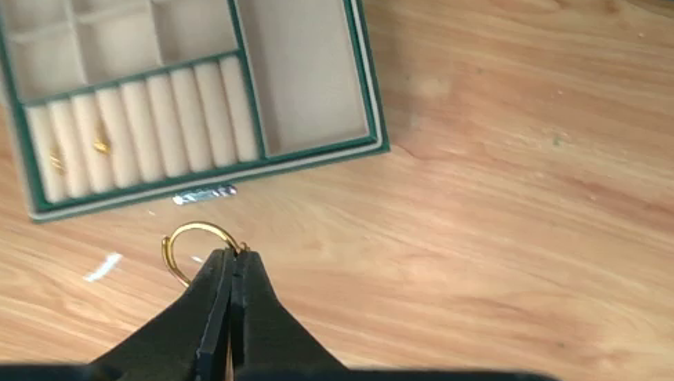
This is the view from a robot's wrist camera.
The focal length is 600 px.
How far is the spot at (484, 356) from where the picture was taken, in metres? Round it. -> 0.42
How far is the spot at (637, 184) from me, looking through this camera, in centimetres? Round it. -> 41
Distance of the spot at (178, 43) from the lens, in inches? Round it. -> 14
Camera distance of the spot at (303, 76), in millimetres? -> 361
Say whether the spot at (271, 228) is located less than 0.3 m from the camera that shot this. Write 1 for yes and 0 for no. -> 0
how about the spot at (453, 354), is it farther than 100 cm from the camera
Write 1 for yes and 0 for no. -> 0
